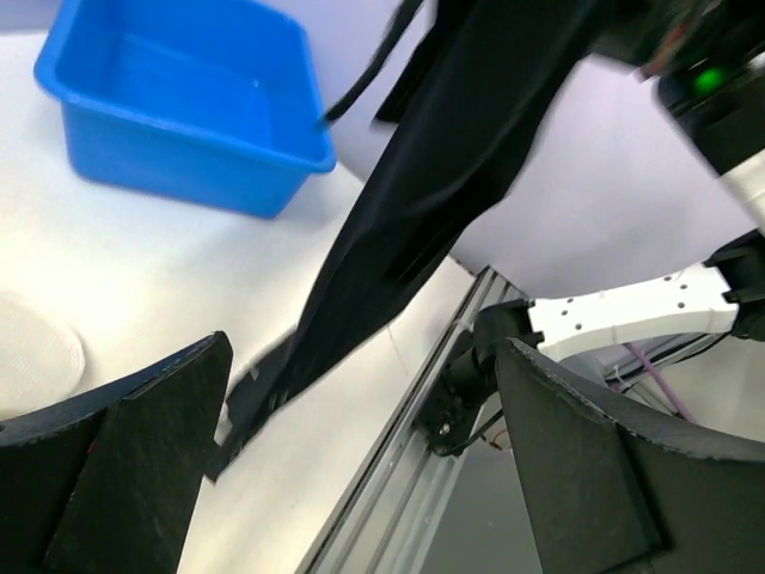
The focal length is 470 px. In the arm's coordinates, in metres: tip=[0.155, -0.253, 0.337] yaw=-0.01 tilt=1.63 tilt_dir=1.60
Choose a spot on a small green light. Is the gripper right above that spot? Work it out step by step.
Small green light: pixel (710, 80)
Spot straight below the gripper: (165, 566)
Error right in the picture ≈ 0.185 m
Error up in the picture ≈ 0.213 m
Picture right, in the arm's axes = (cos(yaw), sin(yaw)) = (cos(-0.01), sin(-0.01)) = (1.000, -0.010)
Picture up, in the arm's axes = (-sin(yaw), cos(yaw)) = (0.010, 1.000)
Move = error right · picture right + error up · picture up = 0.185 · (1.000, -0.010) + 0.213 · (0.010, 1.000) = (0.187, 0.211) m
New position = tip + move = (0.155, -0.253) + (0.187, 0.211) = (0.342, -0.042) m
Distance to move = √(0.187² + 0.211²) = 0.282 m
Lined up (within 0.02 m)? 0.282 ≥ 0.02, so no
